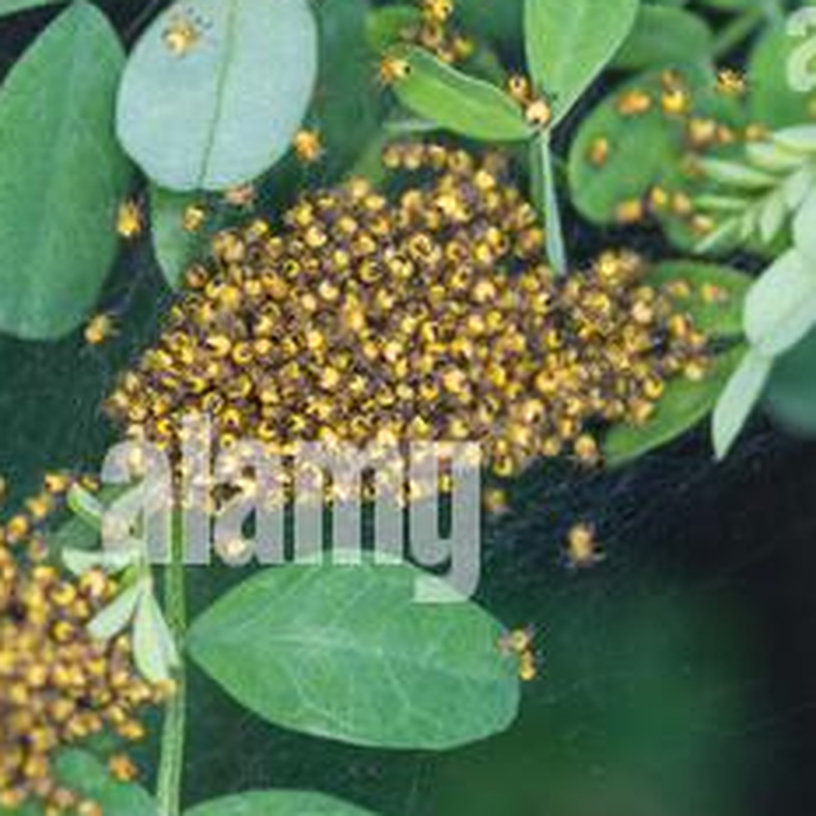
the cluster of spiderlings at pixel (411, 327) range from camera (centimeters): 24
